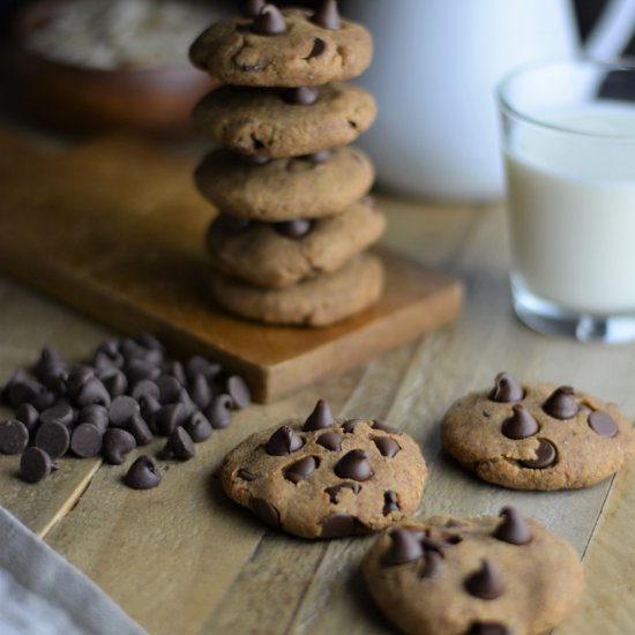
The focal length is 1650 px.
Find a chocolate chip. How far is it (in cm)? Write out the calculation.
Location: (402, 548)
Endpoints: (383, 565), (416, 535)
Span in pixels = √((416 - 383)² + (565 - 535)²) = 45 px
True span ≈ 1.2 cm
Distance from the camera = focal length · true span / span in pixels = 1650 · 1.2 / 45 = 44.0 cm
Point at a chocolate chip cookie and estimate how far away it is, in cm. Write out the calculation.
Location: (326, 475)
Endpoints: (222, 475), (425, 475)
Span in pixels = 425 - 222 = 203 px
True span ≈ 6.1 cm
Distance from the camera = focal length · true span / span in pixels = 1650 · 6.1 / 203 = 49.6 cm
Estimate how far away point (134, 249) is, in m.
0.646
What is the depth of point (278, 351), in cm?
57.1
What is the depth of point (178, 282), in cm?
62.1
